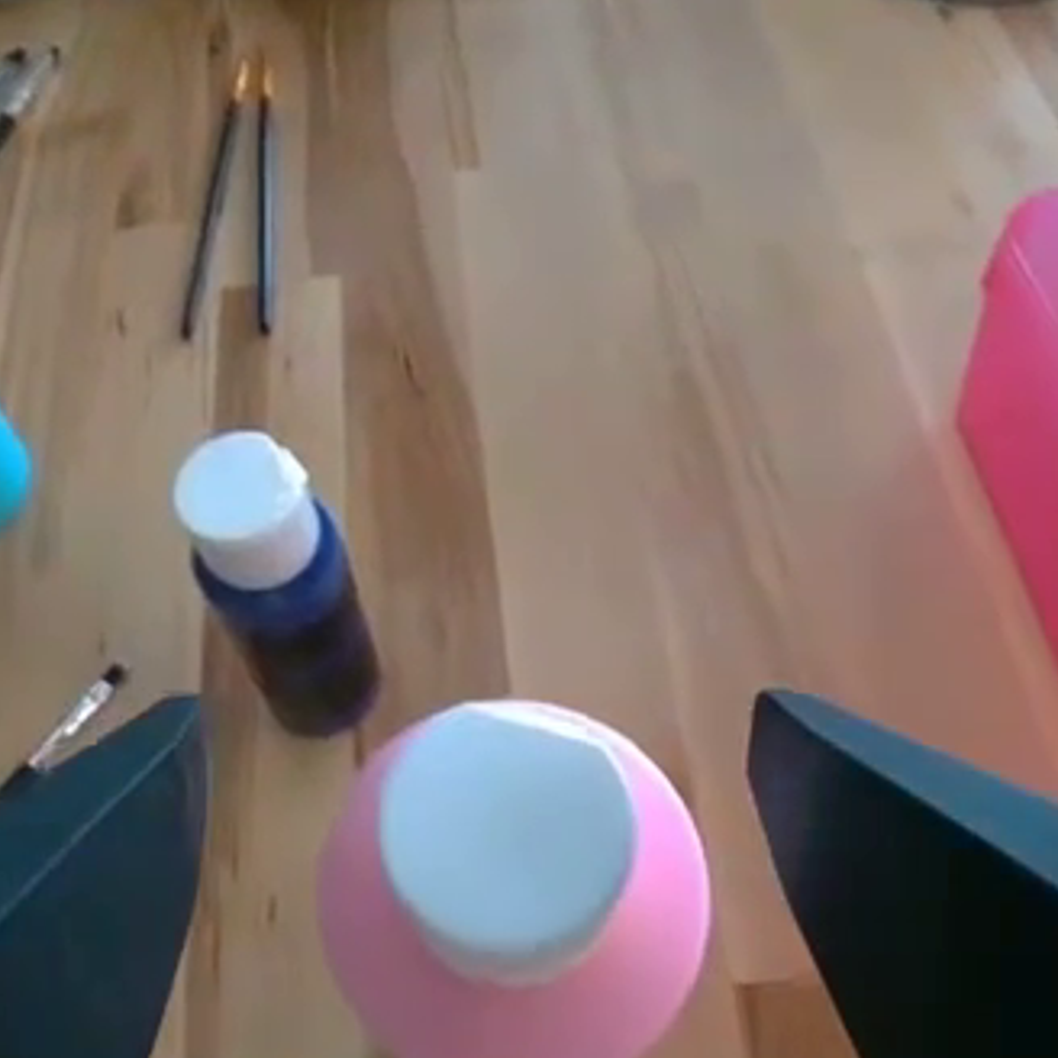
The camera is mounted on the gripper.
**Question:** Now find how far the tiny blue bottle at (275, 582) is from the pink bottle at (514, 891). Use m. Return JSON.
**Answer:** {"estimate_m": 0.125}

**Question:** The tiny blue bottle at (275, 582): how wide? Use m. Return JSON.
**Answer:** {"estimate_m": 0.031}

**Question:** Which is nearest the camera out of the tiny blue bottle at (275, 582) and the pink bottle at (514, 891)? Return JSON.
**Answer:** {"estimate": "pink bottle"}

